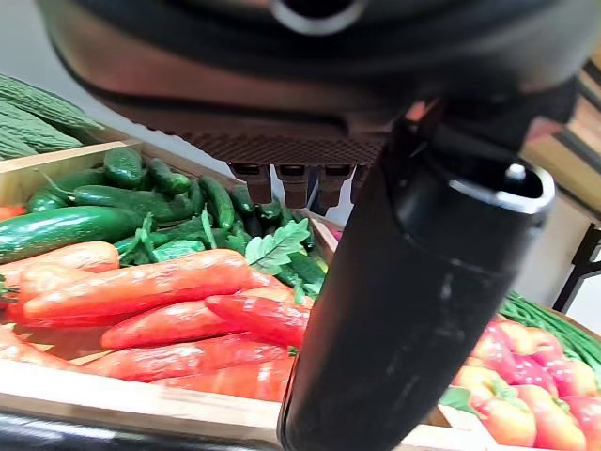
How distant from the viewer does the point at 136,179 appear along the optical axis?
0.379m

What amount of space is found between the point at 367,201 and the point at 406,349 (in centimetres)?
3.2

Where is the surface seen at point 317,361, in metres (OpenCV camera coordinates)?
(0.001, 0.032, 0.074)

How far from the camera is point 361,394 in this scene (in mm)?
68

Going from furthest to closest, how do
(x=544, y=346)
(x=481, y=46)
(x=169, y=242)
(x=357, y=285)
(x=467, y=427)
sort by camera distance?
(x=544, y=346) > (x=169, y=242) > (x=467, y=427) > (x=357, y=285) > (x=481, y=46)

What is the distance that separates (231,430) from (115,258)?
0.597 ft

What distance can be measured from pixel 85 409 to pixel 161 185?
355 mm

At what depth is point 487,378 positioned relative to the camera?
0.252 metres

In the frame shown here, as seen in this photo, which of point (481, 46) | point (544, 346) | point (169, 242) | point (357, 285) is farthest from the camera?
point (544, 346)

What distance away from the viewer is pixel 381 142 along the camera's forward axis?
69 millimetres

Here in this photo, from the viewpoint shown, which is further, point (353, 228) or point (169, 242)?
point (169, 242)

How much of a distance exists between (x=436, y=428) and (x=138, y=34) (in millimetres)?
238

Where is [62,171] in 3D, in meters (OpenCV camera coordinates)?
(-0.299, -0.079, 0.336)

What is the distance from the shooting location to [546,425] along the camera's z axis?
0.251 metres

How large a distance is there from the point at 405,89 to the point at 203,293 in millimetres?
220

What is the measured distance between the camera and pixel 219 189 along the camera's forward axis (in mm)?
510

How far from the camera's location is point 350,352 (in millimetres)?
66

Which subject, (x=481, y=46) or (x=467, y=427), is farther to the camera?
(x=467, y=427)

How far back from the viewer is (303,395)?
0.081 metres

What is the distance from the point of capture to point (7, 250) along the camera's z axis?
0.693ft

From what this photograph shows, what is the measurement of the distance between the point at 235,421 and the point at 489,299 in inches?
5.34

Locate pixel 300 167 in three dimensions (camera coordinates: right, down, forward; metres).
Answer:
(-0.007, -0.035, 0.140)

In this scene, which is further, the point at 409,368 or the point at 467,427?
the point at 467,427
